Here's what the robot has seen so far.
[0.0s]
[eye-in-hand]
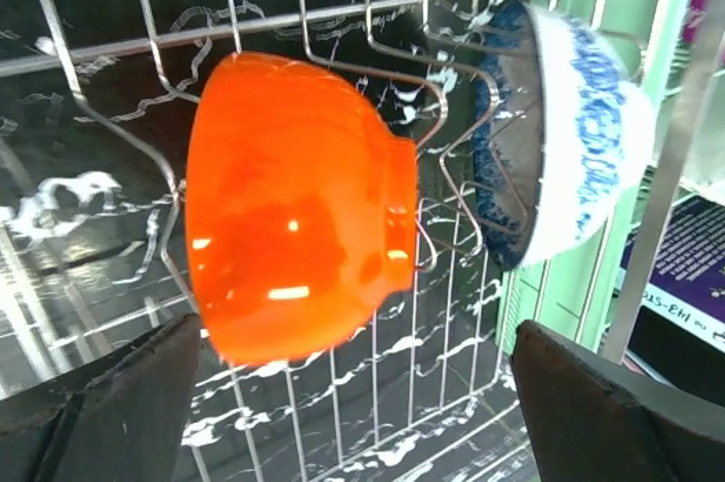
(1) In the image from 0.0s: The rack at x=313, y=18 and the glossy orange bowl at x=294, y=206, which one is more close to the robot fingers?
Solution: The glossy orange bowl
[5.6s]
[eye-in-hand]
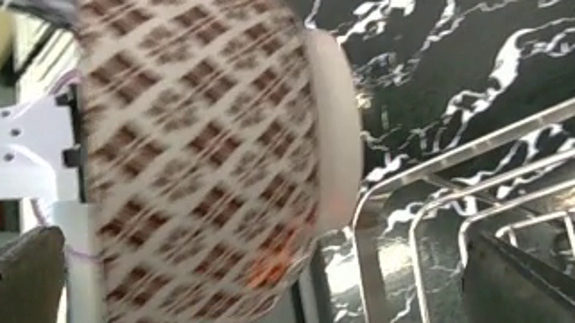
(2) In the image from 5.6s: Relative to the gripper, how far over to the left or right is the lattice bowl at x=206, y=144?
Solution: Left: 0.4 inches
